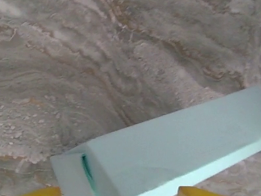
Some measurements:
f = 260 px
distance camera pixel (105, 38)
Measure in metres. 0.274 m
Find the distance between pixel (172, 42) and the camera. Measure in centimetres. 31.3 cm
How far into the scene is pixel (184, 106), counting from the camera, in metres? 0.302 m
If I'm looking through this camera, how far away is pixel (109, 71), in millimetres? 268 mm
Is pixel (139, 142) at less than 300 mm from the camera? yes
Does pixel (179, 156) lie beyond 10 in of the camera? no
